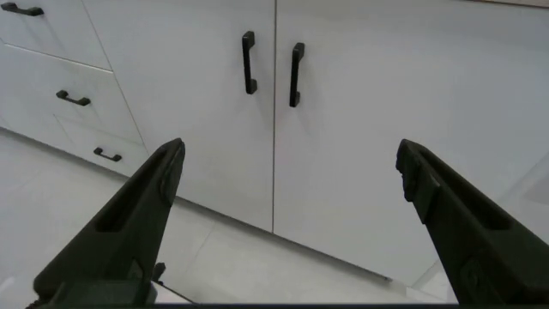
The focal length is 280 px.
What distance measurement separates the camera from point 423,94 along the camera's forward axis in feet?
1.23

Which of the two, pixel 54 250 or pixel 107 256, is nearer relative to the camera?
pixel 107 256

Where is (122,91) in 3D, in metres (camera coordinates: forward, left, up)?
(0.654, 0.350, 0.152)

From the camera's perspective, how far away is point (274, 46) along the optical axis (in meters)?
0.42

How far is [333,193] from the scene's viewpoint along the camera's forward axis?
0.59 m

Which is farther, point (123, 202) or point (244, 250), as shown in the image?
point (244, 250)

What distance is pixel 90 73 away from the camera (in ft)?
2.16

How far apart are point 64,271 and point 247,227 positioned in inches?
35.31

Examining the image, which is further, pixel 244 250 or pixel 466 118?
pixel 244 250

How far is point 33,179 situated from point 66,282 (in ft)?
4.48

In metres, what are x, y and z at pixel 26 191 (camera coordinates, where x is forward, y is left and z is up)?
(1.057, 0.930, -0.135)

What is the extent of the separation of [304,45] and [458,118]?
23.5 cm

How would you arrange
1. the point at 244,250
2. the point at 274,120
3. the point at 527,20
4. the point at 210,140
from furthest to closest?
the point at 244,250 → the point at 210,140 → the point at 274,120 → the point at 527,20

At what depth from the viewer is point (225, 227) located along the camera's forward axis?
94.0 cm

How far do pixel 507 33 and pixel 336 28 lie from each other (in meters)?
0.19

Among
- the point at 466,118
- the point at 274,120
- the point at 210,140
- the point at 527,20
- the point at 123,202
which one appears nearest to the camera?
the point at 123,202

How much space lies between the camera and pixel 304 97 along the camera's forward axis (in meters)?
0.46

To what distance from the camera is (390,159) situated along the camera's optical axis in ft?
1.54

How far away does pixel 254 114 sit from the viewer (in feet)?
1.74

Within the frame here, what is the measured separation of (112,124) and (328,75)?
2.092 ft

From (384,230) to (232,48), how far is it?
477 millimetres

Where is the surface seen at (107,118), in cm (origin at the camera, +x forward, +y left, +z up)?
(76.2, 44.8, 10.4)

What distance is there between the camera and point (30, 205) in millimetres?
1016
